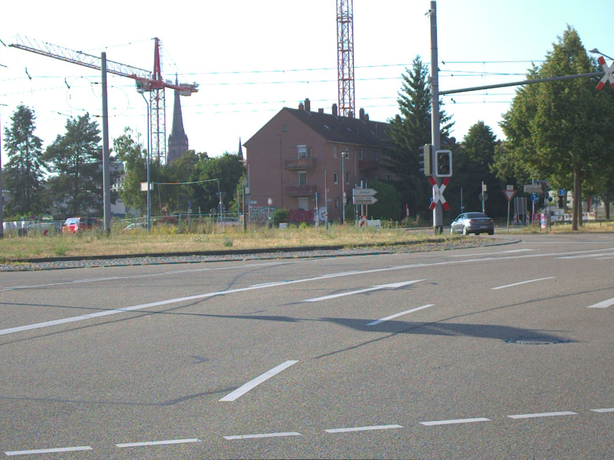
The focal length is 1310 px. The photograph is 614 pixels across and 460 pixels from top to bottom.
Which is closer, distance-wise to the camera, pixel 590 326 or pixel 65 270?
pixel 590 326

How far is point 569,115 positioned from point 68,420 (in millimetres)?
69830

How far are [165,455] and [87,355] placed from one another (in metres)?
5.67

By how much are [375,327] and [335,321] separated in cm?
115

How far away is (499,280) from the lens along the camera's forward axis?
23.9 m

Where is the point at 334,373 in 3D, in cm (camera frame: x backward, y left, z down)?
(-1191, -25, 129)

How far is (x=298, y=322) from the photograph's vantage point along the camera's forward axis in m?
16.8

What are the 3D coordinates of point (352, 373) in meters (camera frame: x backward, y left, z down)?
(-11.90, -0.41, 1.29)

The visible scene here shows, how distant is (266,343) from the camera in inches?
573

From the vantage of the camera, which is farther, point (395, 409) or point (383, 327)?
point (383, 327)

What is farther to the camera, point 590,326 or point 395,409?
point 590,326

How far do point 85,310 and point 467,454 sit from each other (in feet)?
37.8

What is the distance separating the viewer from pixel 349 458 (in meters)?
7.98

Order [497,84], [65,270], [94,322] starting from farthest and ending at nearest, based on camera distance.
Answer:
[497,84] → [65,270] → [94,322]

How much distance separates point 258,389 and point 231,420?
1544mm

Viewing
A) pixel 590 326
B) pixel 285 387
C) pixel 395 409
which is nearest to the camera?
pixel 395 409

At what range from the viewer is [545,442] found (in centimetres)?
848

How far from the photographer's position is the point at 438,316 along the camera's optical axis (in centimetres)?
1749

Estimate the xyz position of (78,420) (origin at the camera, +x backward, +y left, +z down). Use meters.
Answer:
(-9.31, 1.62, 1.34)

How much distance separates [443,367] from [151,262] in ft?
62.8

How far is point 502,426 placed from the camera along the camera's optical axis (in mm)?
9095

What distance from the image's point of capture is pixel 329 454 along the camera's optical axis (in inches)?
321

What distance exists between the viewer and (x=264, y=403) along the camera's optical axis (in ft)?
33.1
